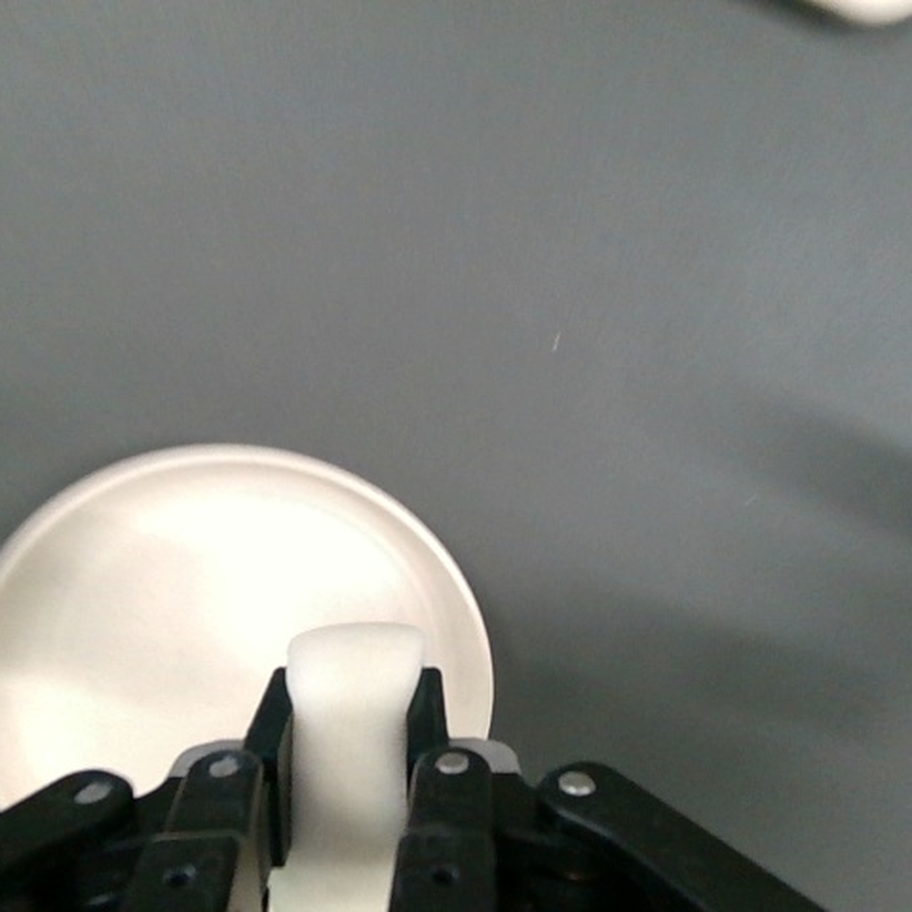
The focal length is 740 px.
(1) Determine the displacement, expressed in the gripper frame, that brings the fingertips to the plate @ (152,589). Answer in a sentence.
Solution: The move is 89 mm left, 2 mm up and 125 mm forward.
(2) In the wrist camera's image, what's the vertical gap between the bun @ (350,732) and the gripper's pointing direction? Tell me briefly.
Solution: 15 mm up relative to the gripper axis.
